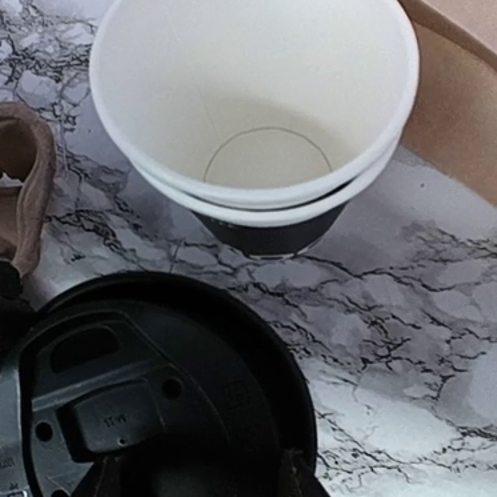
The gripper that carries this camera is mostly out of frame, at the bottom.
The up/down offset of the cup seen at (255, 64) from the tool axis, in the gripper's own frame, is 8 cm up.
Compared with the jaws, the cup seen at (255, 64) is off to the right.
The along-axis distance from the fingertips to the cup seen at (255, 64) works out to 12 cm.
